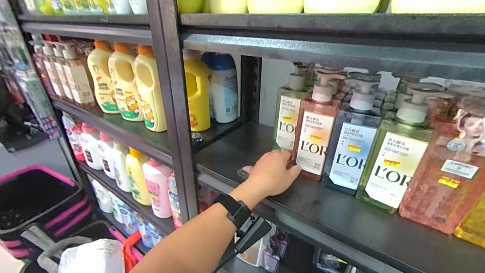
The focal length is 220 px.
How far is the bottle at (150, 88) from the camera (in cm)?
59.5
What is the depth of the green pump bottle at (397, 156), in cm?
37.2
